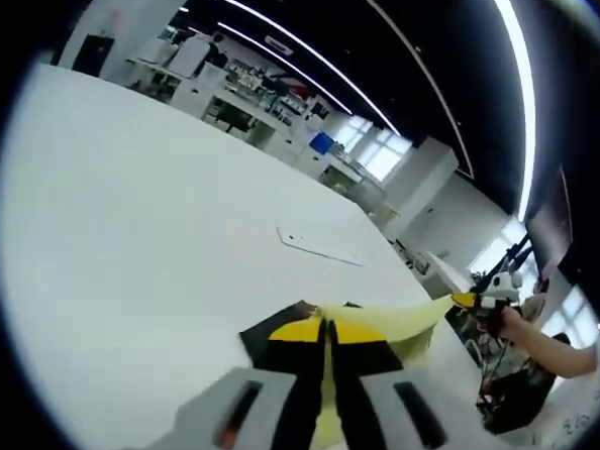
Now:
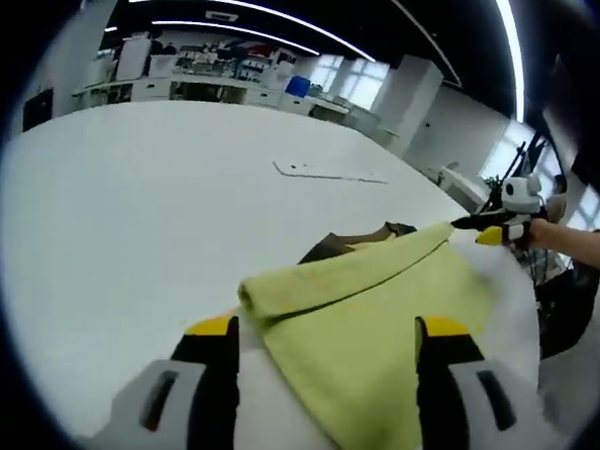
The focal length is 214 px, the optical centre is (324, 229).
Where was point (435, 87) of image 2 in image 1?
[448, 173]
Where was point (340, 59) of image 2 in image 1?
[369, 124]
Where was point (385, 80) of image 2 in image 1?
[404, 156]
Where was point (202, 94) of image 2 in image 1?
[235, 117]
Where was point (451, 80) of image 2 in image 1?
[464, 169]
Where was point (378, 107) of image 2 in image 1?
[389, 181]
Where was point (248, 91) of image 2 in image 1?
[276, 133]
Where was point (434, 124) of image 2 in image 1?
[438, 210]
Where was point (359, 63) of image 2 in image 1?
[385, 133]
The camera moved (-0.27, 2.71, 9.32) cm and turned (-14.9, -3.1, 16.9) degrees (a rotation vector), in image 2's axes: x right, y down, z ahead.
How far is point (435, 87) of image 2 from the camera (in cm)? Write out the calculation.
In image 1: (448, 173)
Lens distortion: too large to triangulate
Depth by eye ≈ 355.1 cm
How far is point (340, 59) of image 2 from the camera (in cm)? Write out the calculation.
In image 1: (369, 124)
Lens distortion: too large to triangulate
Depth by eye ≈ 519.5 cm
